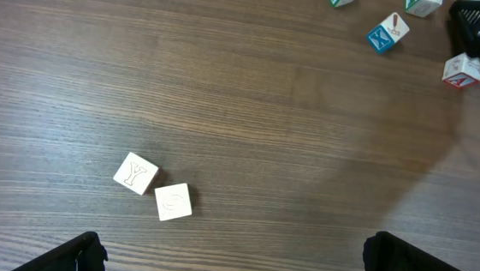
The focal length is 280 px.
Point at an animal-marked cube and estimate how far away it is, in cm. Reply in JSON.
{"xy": [390, 31], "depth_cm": 33.1}
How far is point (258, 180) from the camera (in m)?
0.306
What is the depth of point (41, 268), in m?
0.068
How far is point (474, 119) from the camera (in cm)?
37.5
